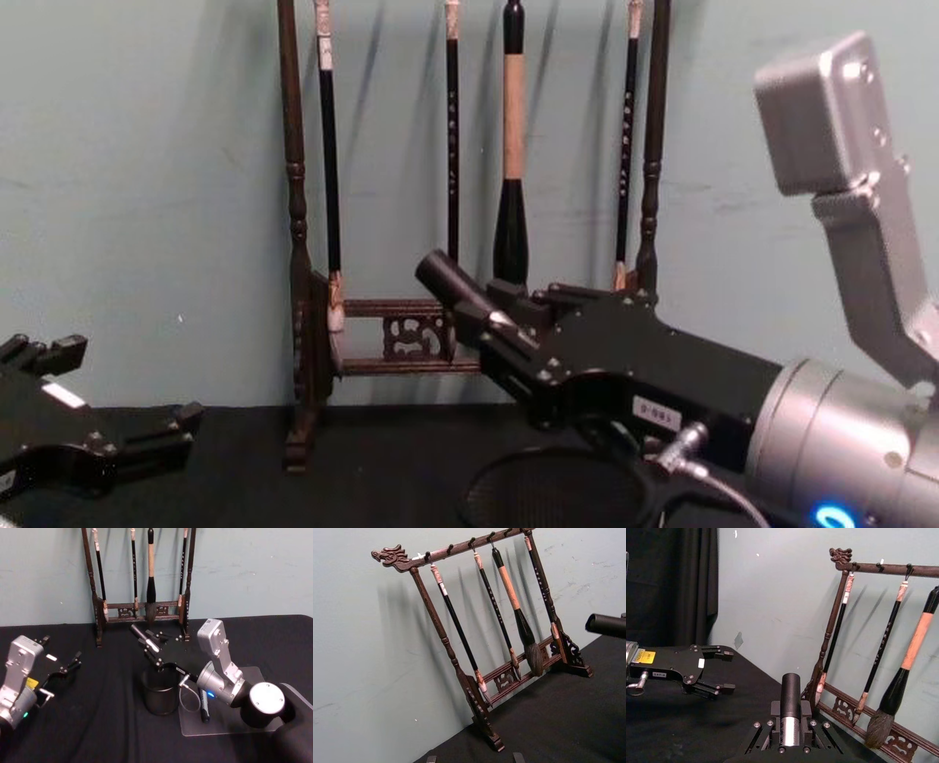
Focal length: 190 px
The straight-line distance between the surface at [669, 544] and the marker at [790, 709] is 0.911 m.
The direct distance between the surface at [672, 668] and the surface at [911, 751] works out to 0.381 m.
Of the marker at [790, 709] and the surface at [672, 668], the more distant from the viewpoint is the surface at [672, 668].
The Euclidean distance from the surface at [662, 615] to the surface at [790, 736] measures 0.913 m.
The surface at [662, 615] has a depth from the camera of 0.849 m.
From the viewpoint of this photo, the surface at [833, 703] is 0.452 m away.
